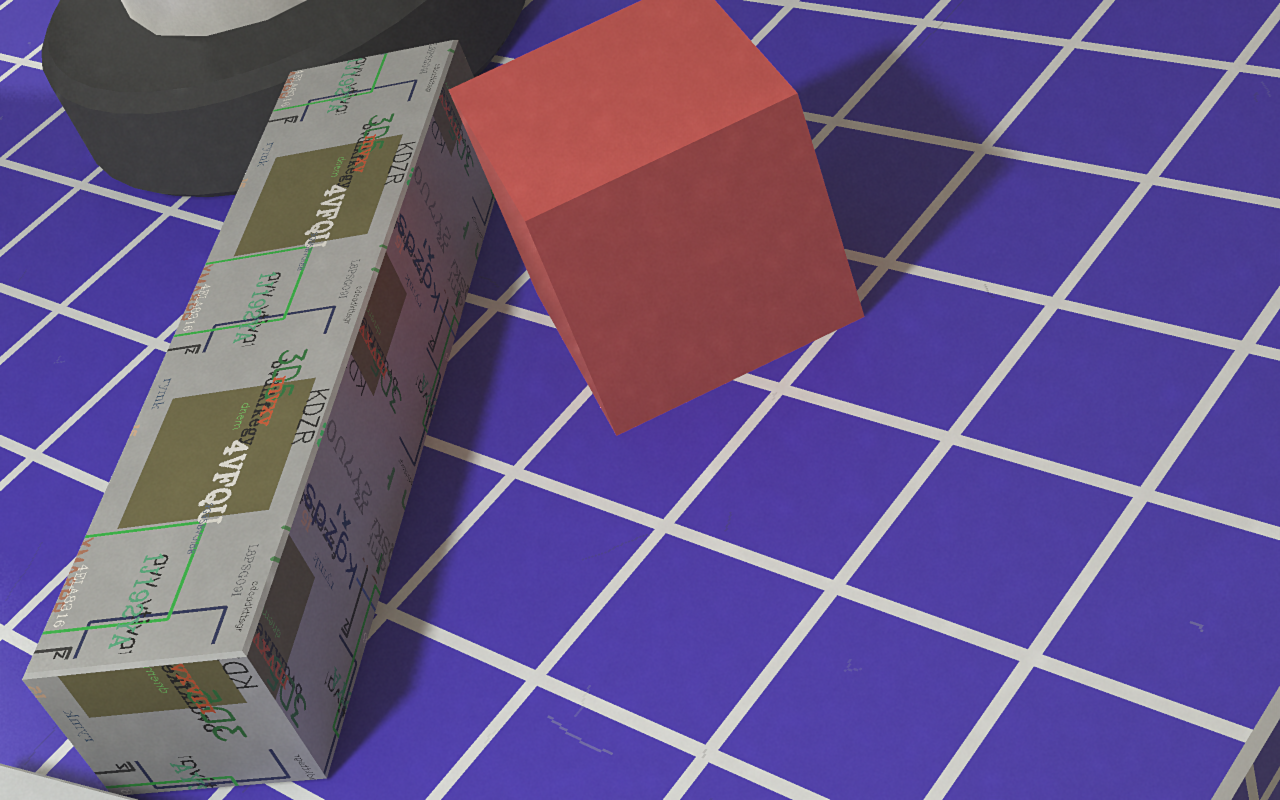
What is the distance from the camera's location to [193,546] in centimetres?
37.6

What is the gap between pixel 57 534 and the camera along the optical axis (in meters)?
0.454

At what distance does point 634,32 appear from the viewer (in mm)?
423

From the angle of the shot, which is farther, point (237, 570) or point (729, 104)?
point (729, 104)

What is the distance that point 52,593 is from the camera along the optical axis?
0.439 metres

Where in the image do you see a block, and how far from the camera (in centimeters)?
[662, 202], 39.2 centimeters

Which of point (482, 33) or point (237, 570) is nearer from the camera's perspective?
point (237, 570)

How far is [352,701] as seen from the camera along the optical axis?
387mm

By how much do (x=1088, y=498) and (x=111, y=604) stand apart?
18.1 cm

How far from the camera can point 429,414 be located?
1.449ft

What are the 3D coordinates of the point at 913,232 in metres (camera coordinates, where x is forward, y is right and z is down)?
(0.441, 0.060, -0.037)

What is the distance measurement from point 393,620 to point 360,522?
0.068ft

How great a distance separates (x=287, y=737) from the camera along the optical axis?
14.41 inches

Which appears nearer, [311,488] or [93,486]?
[311,488]

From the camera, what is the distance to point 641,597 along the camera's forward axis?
384 mm

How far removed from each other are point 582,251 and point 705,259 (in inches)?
1.05

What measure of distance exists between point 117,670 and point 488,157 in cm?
12.4

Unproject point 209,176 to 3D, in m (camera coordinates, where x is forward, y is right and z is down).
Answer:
(0.531, -0.114, -0.059)
